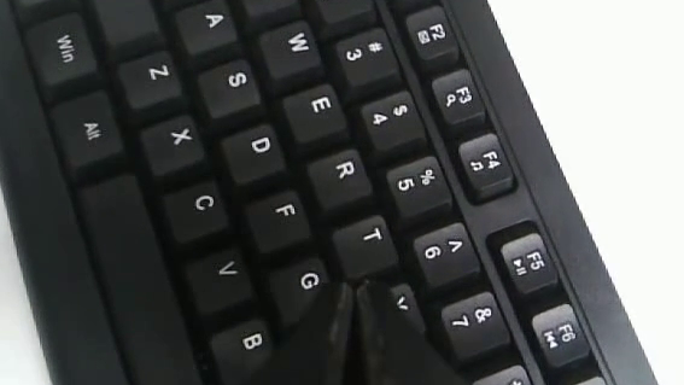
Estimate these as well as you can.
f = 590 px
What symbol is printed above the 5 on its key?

A percent sign

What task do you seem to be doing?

I seem to be reaching toward the keyboard with my gripper, perhaps to press a key.

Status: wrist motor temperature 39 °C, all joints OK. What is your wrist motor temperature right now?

39 °C

Am I, at my fingertips, closer than 100mm to the keyboard @ [240, 156]?

yes

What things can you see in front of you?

I can see a black keyboard on a white surface, with my dark gripper fingers at the bottom edge.

